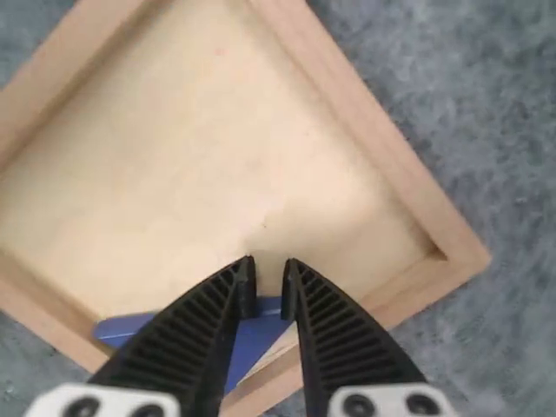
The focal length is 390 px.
<question>Need depth of the blue triangle at (265, 318) from the camera. Answer in millimetres. Use a full sentence.</question>
<answer>From where the picture was taken, the blue triangle at (265, 318) is about 126 millimetres away.</answer>
<question>Find the real distance, not the image one, between the spot at pixel (384, 271) and the blue triangle at (265, 318). Answer in millimetres. Use a full sentence.</question>
<answer>The real-world distance between the spot at pixel (384, 271) and the blue triangle at (265, 318) is approximately 41 millimetres.</answer>
<question>Depth estimate for the tray floor at (216, 148), please. Answer in millimetres. Use a full sentence.</question>
<answer>From where the picture was taken, the tray floor at (216, 148) is about 112 millimetres away.</answer>
<question>what is distance of the spot at pixel (384, 271) to the camera
Answer in millimetres. Use a full sentence.</question>
<answer>The distance between the lens and the spot at pixel (384, 271) is 128 millimetres.</answer>
<question>What is the Euclidean distance between the spot at pixel (390, 33) and the tray floor at (216, 148)? Answer in millimetres. Use a full sentence.</question>
<answer>The distance of the spot at pixel (390, 33) from the tray floor at (216, 148) is about 56 millimetres.</answer>
